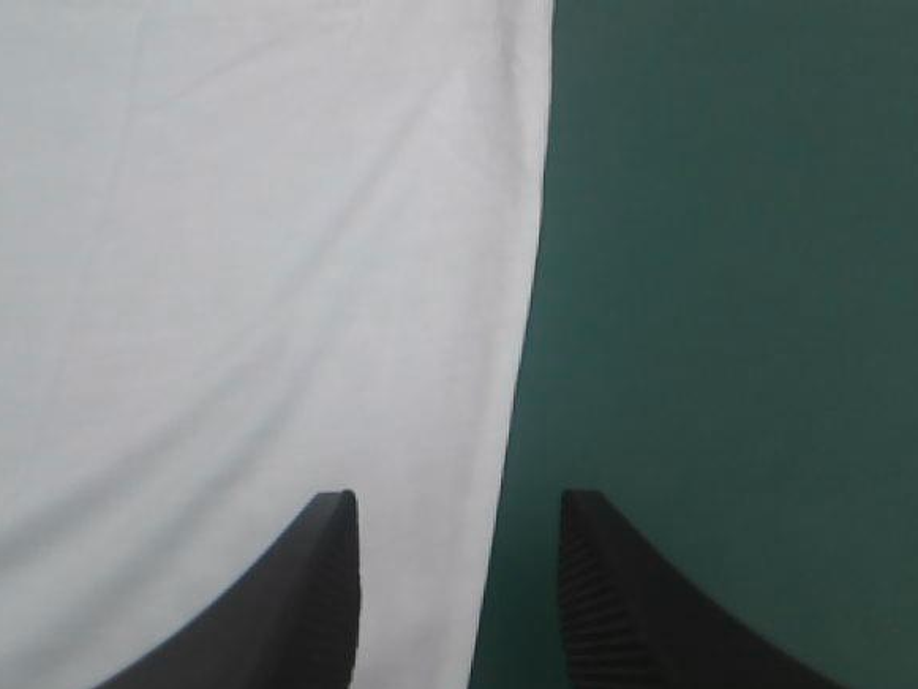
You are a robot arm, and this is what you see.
Is the gripper's aim off the T-shirt at (210,271) by no more than 3.5 centimetres?
no

Suppose you drive the end effector forward by 40 centimetres. Would you still come up short of the T-shirt at (210,271)?
no

